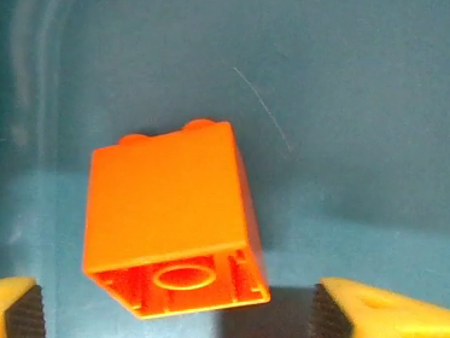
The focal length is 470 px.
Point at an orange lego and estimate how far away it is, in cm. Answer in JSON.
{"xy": [170, 216], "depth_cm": 9.0}
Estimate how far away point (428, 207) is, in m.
0.107
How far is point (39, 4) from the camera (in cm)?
11.8
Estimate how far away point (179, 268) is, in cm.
9.5
